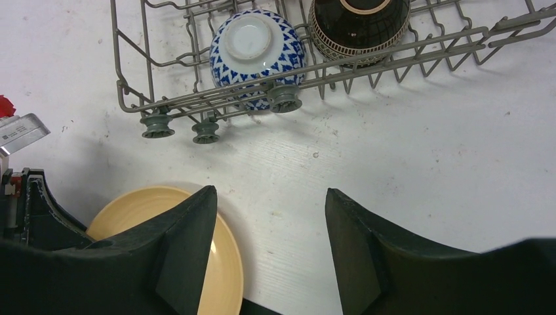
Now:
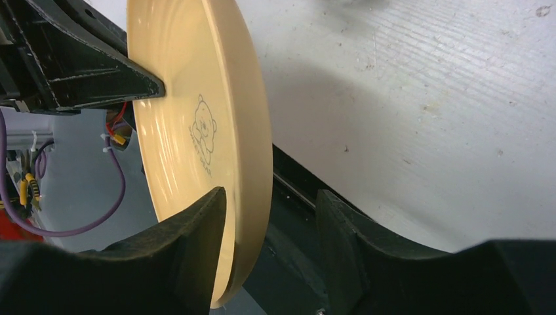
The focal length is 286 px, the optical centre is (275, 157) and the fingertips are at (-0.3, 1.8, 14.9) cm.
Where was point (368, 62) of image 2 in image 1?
[230, 188]
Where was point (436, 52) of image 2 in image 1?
[271, 178]
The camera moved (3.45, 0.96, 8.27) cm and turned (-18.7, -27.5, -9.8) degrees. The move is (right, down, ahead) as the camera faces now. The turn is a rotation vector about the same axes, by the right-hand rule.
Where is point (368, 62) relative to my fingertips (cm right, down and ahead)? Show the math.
In image 1: (230, 188)
Lens distortion: small
With the camera's turn undone = (230, 188) rotated by (18.7, 27.5, 9.8) degrees = (376, 95)
Disparity in y = 95 − 62 = 33 px
Pixels from centre = 95 − 157 = -62 px
Depth = (focal length × move down − pixels from centre × move ahead) / disparity = (286 × 0.96 − (-62) × 8.27) / 33 = (274.56 − (-512.74)) / 33 = 787.3 / 33 = 23.9 cm
Right of the camera = (x − centre x) × depth / focal length = (368 − 275) × 23.9 / 286 = 7.8 cm
Down from the camera = (y − centre y) × depth / focal length = (62 − 157) × 23.9 / 286 = -7.9 cm
From the fingertips = (right, down, depth) − fingertips = (7.8, -7.9, 23.9) − (-0.3, 1.8, 14.9) = (8.1, -9.7, 9.0) cm
Between the fingers? no
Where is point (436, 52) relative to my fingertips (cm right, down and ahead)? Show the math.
In image 1: (271, 178)
Lens distortion: small
With the camera's turn undone = (271, 178) rotated by (18.7, 27.5, 9.8) degrees = (427, 91)
Disparity in y = 91 − 52 = 39 px
Pixels from centre = 91 − 157 = -66 px
Depth = (focal length × move down − pixels from centre × move ahead) / disparity = (286 × 0.96 − (-66) × 8.27) / 39 = (274.56 − (-545.82)) / 39 = 820.38 / 39 = 21.0 cm
Right of the camera ≈ 12.0 cm
Down from the camera ≈ -7.8 cm
From the fingertips = (right, down, depth) − fingertips = (12.0, -7.8, 21.0) − (-0.3, 1.8, 14.9) = (12.3, -9.6, 6.1) cm
Between the fingers? no
